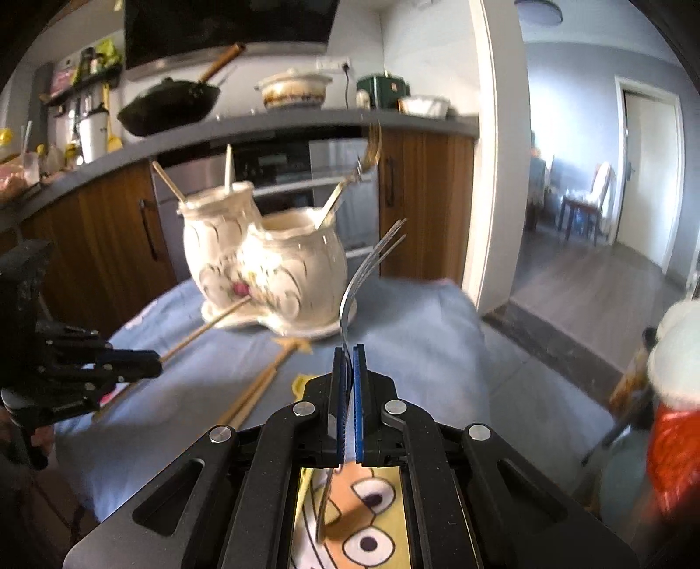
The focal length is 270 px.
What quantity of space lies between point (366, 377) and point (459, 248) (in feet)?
3.41

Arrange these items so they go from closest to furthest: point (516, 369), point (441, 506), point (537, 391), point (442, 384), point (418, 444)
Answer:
point (441, 506), point (418, 444), point (442, 384), point (537, 391), point (516, 369)

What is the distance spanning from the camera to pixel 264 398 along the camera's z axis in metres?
0.21

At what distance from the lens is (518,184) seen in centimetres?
87.9

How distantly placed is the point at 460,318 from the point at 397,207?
593mm

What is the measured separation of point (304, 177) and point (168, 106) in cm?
47.7

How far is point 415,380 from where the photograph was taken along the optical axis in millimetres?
217

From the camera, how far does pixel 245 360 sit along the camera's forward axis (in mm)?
247

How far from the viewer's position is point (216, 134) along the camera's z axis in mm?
460

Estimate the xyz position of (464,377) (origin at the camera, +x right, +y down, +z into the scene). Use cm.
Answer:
(10.0, 7.6, 21.2)

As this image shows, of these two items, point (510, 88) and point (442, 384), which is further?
point (510, 88)

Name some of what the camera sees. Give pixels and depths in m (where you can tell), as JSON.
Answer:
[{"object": "pot", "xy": [293, 88], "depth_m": 0.667}, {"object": "gold fork", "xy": [350, 180]}, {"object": "white ceramic double-pot utensil holder", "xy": [267, 272], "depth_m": 0.223}, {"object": "silver fork", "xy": [372, 263]}, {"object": "oven", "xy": [280, 175], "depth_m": 0.600}, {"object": "wok", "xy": [171, 105], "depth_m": 0.494}]

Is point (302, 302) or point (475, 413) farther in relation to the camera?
point (302, 302)

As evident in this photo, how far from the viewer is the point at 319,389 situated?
0.312ft

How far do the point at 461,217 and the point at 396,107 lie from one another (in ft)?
1.86

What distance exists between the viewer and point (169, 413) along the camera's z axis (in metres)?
0.18

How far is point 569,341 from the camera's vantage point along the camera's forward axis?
87.5 centimetres

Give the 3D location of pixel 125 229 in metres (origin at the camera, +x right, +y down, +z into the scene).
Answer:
(-0.528, -0.142, 0.459)
